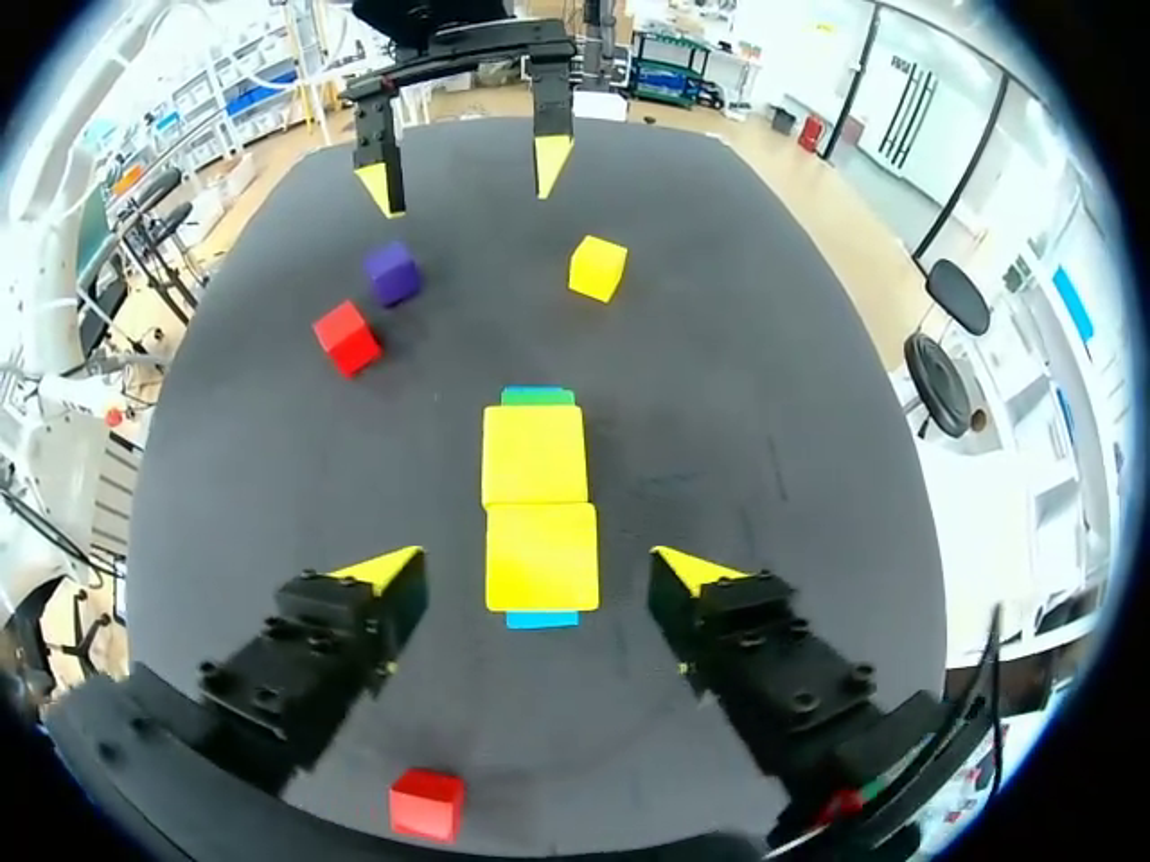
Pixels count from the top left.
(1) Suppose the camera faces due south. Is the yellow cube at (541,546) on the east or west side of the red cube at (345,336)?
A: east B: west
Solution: B
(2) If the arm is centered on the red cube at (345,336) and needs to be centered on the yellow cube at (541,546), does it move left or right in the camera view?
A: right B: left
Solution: A
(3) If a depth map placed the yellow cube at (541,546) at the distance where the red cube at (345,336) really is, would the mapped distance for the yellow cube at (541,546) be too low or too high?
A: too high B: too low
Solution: A
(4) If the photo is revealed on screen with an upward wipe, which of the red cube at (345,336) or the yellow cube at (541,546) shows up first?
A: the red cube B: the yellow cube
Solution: B
